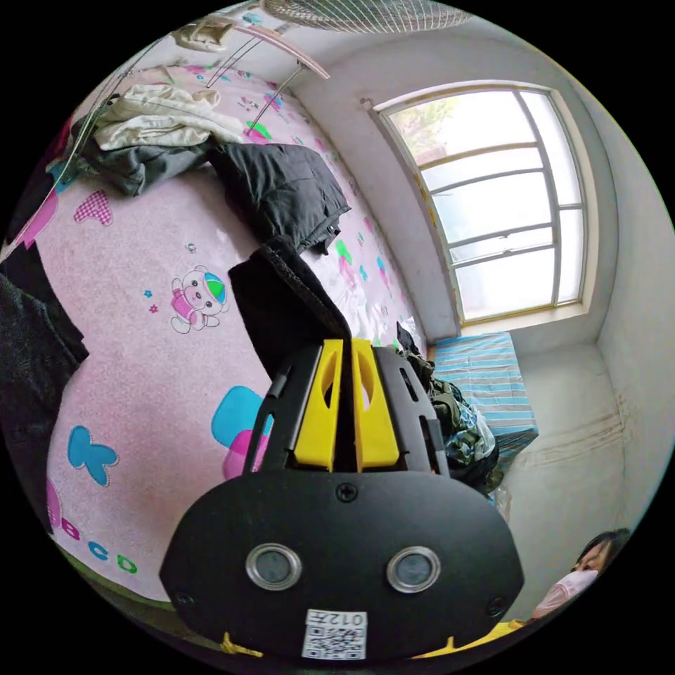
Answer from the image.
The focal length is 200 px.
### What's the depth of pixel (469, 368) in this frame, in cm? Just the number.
194.1

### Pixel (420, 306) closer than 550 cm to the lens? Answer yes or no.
yes

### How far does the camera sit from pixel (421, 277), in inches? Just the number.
79.1

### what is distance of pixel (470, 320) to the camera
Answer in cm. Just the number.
236.1

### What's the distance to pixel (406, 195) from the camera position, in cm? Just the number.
147.0

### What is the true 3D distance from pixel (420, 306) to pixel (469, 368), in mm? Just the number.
924

